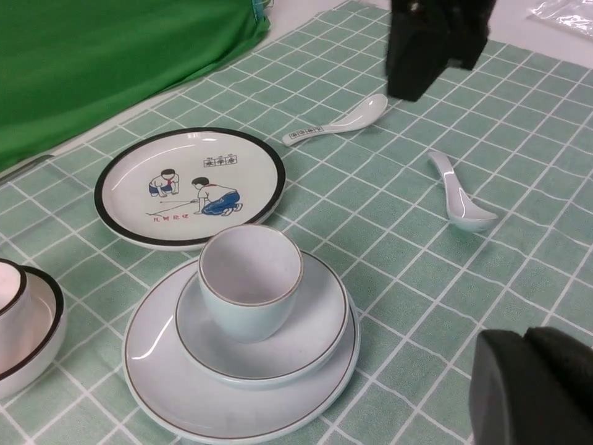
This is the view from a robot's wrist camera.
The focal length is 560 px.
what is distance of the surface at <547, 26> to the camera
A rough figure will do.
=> ~0.84 metres
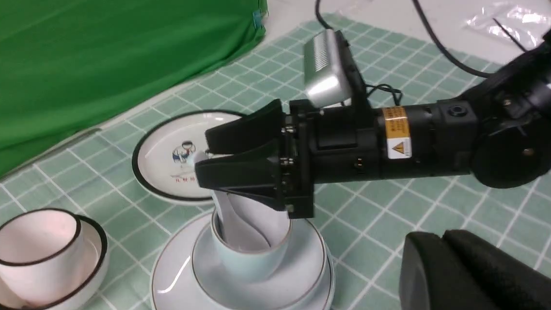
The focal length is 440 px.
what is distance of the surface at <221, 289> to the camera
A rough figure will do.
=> ~0.42 metres
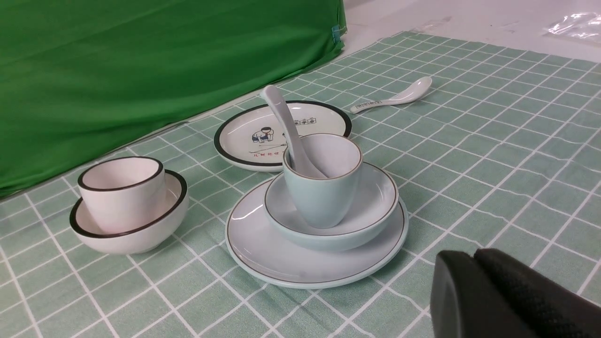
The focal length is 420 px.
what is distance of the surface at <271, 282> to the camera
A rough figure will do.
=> ~0.36 metres
